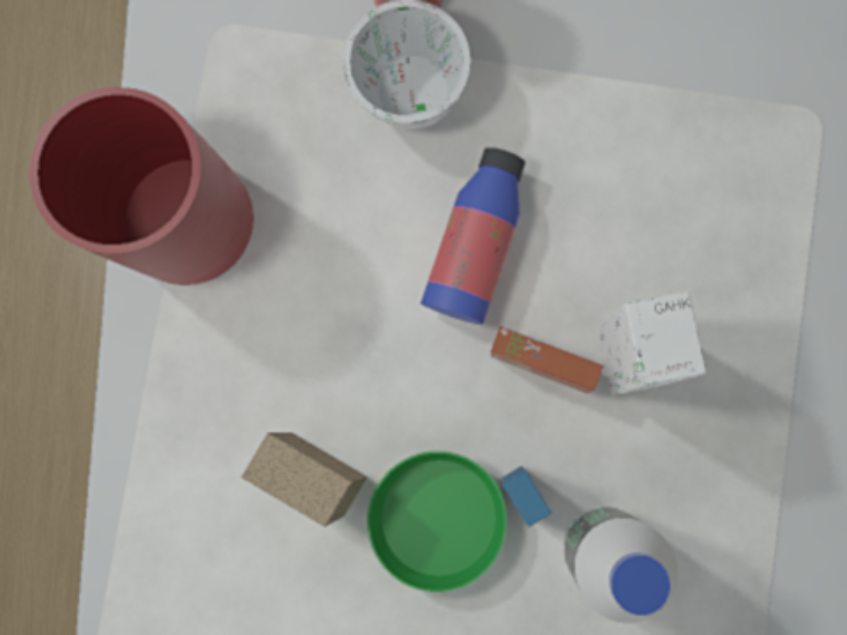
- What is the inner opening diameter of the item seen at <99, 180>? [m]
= 0.087
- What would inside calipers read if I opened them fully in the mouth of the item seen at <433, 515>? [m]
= 0.087
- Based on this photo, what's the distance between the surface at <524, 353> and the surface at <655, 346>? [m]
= 0.115
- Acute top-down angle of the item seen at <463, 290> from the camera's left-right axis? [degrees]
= 71
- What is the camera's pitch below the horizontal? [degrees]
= 82
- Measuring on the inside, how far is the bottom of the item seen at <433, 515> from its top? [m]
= 0.025
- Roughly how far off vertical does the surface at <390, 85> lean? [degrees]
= 89
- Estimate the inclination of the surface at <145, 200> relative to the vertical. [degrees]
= 90
